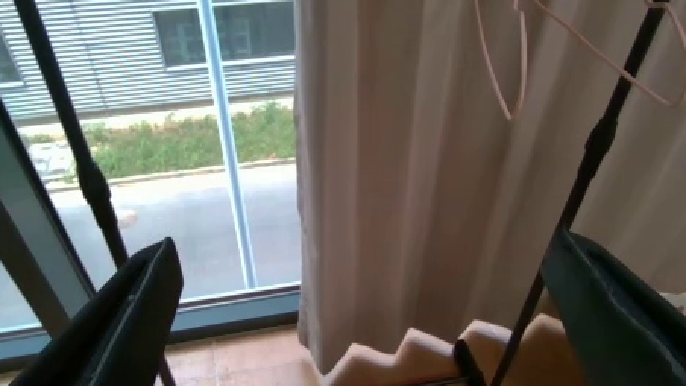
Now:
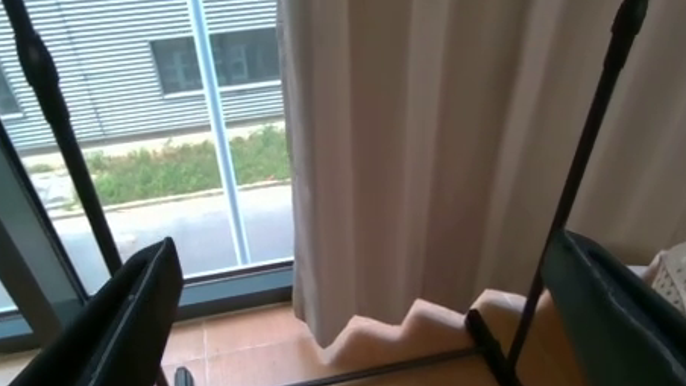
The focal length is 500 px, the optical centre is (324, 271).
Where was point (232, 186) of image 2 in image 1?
[235, 167]
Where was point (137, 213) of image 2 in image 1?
[138, 188]
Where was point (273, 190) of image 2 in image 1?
[274, 169]
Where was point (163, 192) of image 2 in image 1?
[164, 167]
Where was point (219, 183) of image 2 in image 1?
[220, 160]
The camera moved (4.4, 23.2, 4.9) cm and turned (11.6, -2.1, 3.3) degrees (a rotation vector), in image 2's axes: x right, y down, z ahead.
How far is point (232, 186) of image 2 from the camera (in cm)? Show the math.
Same point in image 1: (235, 167)
Lens distortion: small
Without the rotation = (235, 167) rotated by (-11.6, 2.1, -3.3) degrees = (253, 275)
Disparity in y = 275 - 186 = 89 px
Pixels from centre = 275 - 271 = 4 px
Depth = (focal length * move down - pixels from centre * move ahead) / disparity = (500 * 23.2 - 4 * 4.9) / 89 = (11600 - 19.6) / 89 = 11580.4 / 89 = 130.1 cm
